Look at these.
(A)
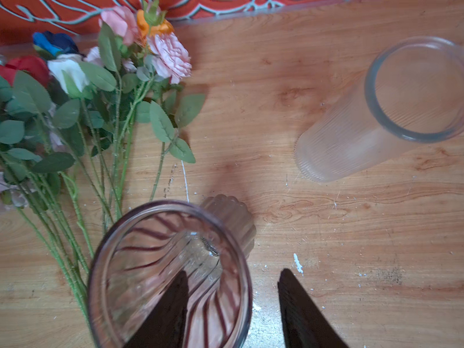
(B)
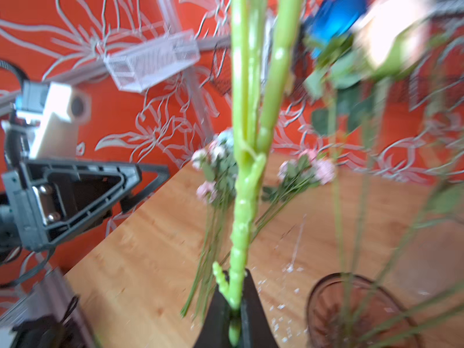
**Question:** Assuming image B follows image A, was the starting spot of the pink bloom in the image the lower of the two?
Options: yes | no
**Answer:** no

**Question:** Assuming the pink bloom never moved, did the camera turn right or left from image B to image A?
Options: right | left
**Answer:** right

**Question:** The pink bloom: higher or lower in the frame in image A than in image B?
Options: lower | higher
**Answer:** higher

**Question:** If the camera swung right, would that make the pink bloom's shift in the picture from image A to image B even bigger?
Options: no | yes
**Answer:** no

